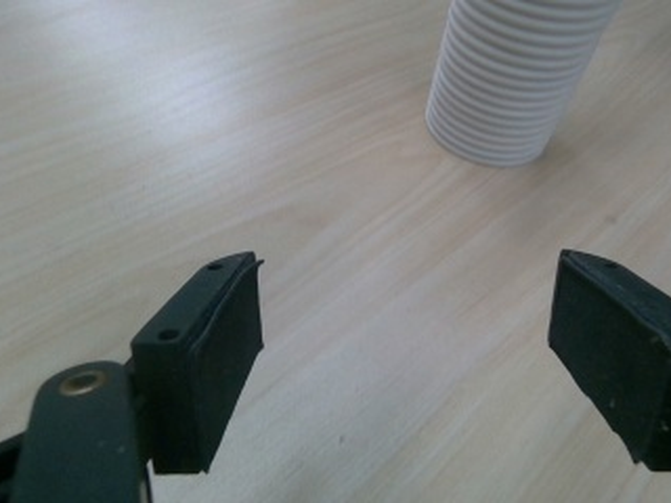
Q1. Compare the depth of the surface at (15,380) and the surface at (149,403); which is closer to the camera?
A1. The surface at (149,403)

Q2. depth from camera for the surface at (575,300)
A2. 0.088 meters

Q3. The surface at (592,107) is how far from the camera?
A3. 0.284 meters

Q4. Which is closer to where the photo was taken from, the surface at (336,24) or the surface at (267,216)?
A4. The surface at (267,216)

